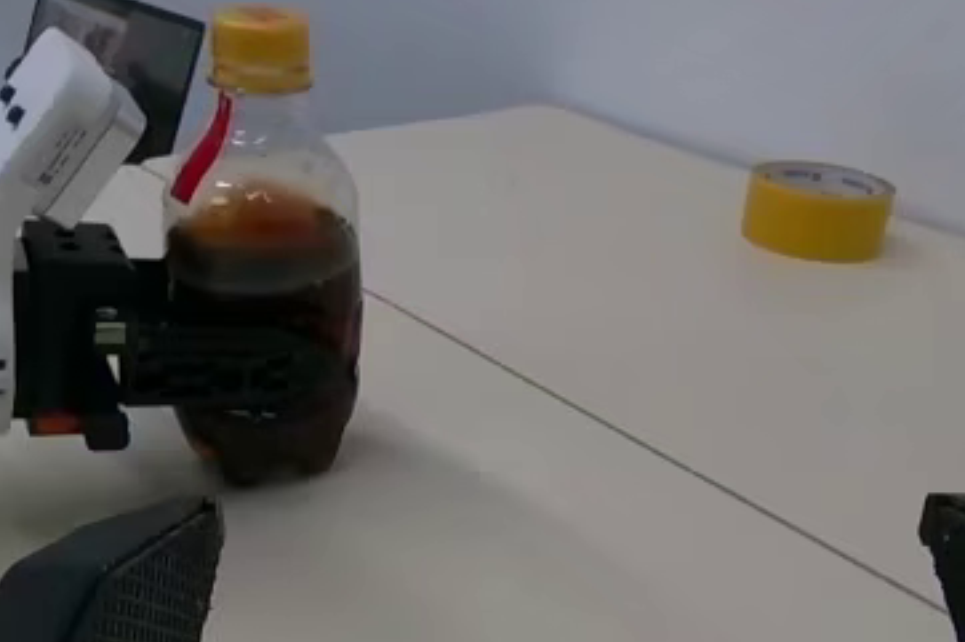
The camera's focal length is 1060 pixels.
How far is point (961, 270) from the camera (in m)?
0.607
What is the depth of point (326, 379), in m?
0.355
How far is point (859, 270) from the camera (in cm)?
60.0
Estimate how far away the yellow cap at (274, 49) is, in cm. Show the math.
True size ~ 2.9 cm
Opposite edges: (214, 49), (307, 49)
Size in pixels = 307 - 214 = 93 px
Depth = focal length * true size / size in pixels = 1060 * 2.9 / 93 = 33.1 cm
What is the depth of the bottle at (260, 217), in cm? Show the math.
True size ~ 15.1 cm
Opposite edges: (250, 8), (273, 473)
Size in pixels = sqrt((273 - 250)**2 + (473 - 8)**2) = 466 px
Depth = focal length * true size / size in pixels = 1060 * 15.1 / 466 = 34.3 cm
